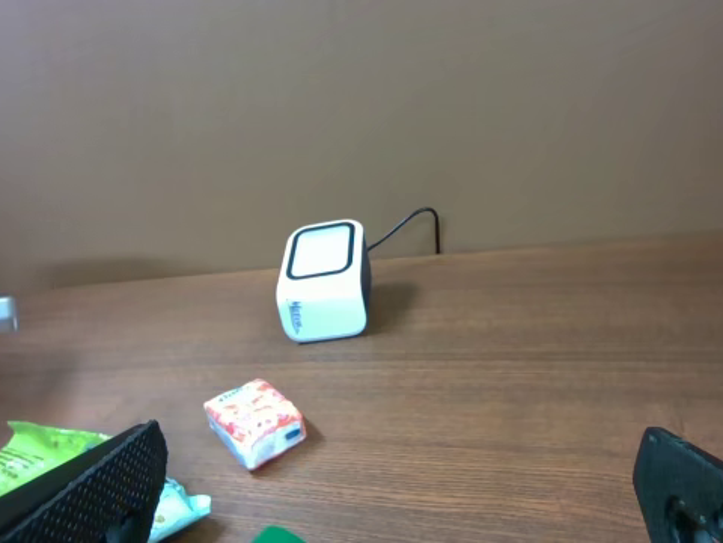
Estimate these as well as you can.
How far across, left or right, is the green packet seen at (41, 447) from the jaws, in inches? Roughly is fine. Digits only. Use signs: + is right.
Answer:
-11
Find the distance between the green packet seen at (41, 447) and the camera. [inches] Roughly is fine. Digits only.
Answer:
15
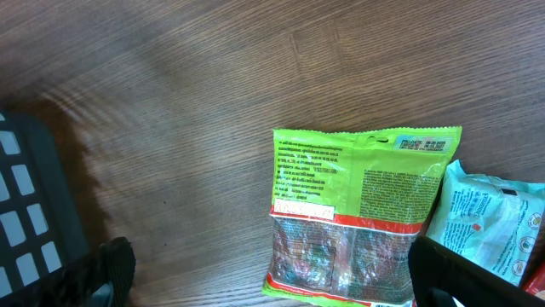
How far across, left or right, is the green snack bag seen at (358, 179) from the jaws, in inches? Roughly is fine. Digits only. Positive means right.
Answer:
3
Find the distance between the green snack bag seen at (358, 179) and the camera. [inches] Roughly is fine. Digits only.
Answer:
9
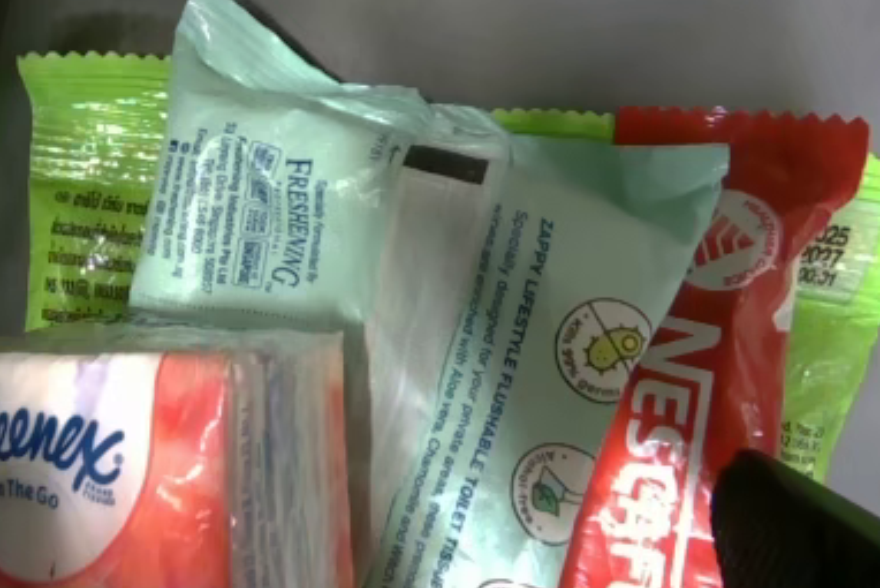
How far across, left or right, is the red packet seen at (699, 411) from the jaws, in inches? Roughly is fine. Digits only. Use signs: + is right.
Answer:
2
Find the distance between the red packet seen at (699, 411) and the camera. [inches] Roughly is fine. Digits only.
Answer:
4
